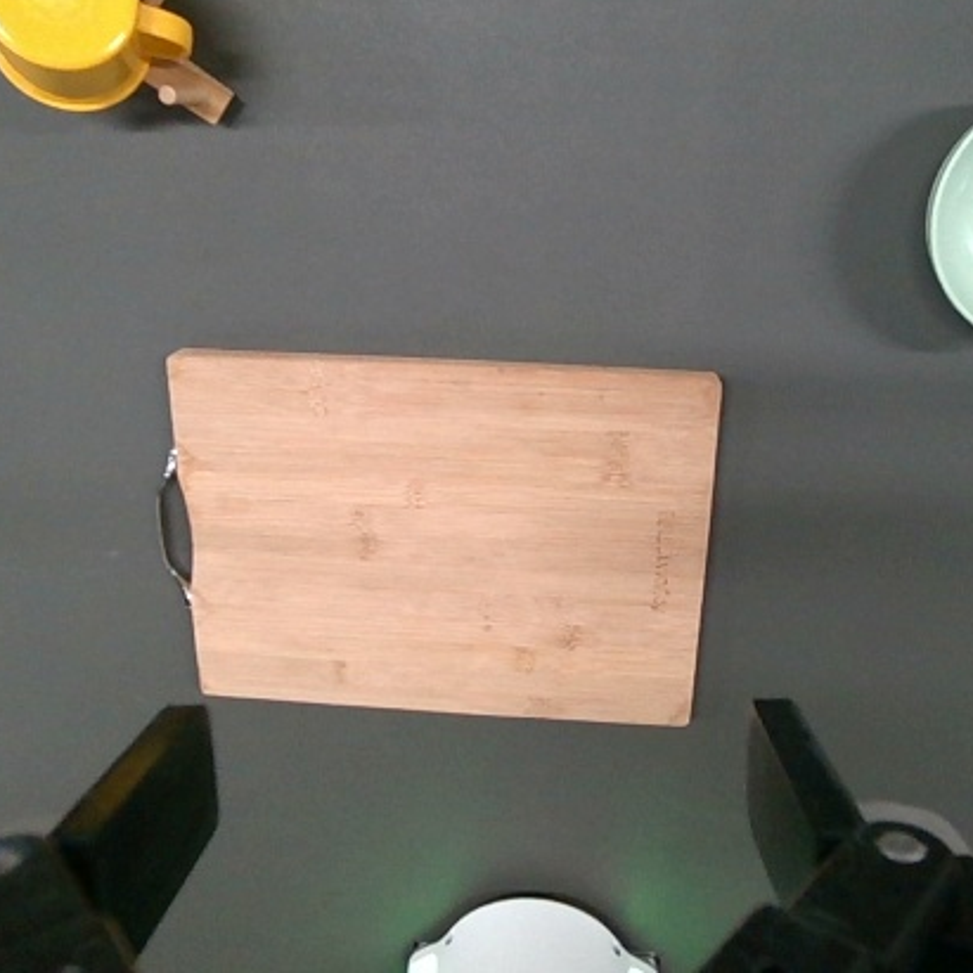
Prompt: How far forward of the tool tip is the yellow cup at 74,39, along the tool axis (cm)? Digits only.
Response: 26.7

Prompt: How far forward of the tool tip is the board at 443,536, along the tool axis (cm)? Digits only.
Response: 40.5

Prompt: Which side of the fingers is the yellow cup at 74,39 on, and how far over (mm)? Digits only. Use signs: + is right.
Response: -202

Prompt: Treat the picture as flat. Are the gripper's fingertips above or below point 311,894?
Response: above

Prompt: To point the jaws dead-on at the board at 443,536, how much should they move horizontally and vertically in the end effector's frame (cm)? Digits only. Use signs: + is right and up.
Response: [-5.2, -4.9]

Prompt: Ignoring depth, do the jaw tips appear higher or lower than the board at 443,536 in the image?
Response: lower

